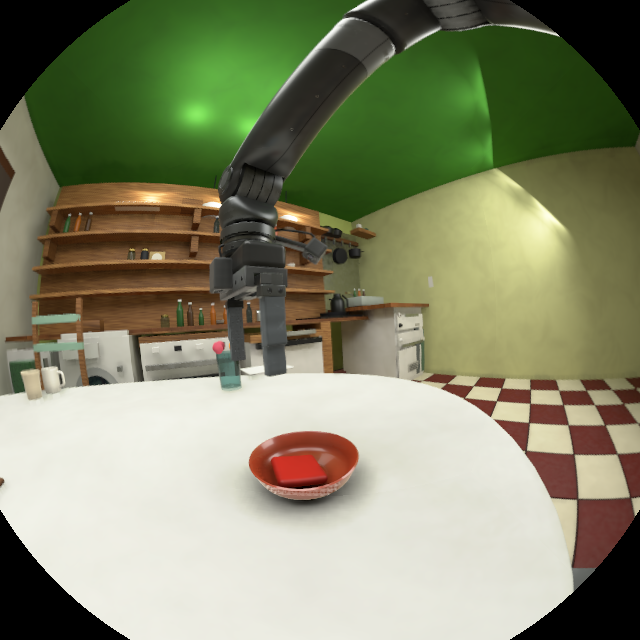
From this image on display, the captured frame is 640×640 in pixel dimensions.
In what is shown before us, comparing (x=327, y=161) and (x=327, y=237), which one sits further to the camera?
(x=327, y=237)

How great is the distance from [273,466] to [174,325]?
232.5 cm

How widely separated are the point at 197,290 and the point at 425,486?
229.6 centimetres

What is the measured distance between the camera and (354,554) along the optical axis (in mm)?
122

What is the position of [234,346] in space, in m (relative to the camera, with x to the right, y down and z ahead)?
(-0.119, 0.037, 0.295)

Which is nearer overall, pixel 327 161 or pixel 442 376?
pixel 327 161

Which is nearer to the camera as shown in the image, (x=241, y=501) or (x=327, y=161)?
(x=241, y=501)

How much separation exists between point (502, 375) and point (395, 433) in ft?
10.021

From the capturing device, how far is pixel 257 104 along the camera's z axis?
1.323 metres

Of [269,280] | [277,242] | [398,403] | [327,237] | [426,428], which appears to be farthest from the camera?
[327,237]

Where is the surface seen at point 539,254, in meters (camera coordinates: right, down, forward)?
(2.765, -0.825, 1.765)

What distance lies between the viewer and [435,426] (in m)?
0.357

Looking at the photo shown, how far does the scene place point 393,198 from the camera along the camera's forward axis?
332.1 cm

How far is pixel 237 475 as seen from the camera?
0.255 metres

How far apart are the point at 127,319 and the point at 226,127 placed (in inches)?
86.99

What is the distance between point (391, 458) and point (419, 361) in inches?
122.12

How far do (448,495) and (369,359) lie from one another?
2934mm

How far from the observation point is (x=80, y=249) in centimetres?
130.2

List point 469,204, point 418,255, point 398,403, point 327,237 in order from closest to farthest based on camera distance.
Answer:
1. point 398,403
2. point 469,204
3. point 418,255
4. point 327,237

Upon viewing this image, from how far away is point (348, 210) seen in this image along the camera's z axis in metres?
3.809

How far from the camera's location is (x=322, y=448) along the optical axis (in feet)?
1.010

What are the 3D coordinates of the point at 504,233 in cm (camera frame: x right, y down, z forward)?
(246.6, -115.6, 212.2)

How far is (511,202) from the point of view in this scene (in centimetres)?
193.8
